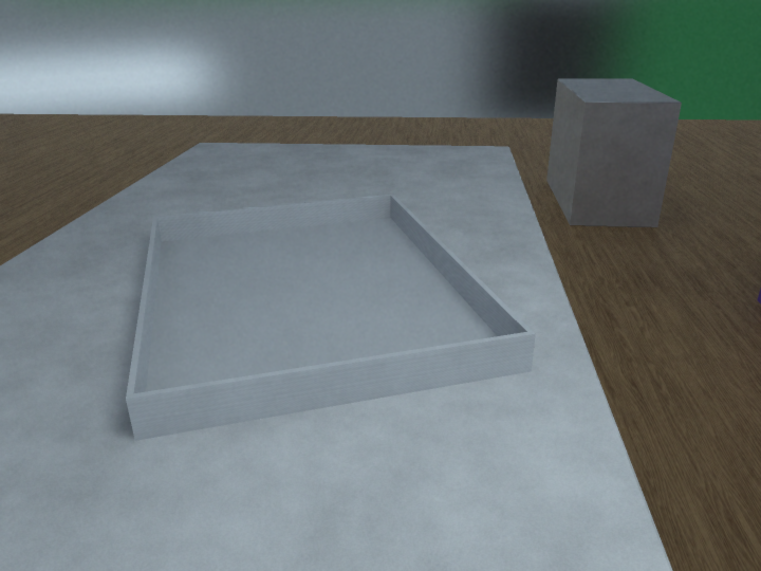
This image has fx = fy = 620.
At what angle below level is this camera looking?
25 degrees

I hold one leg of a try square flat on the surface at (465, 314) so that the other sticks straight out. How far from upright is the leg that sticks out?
0 degrees

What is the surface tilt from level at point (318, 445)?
0 degrees

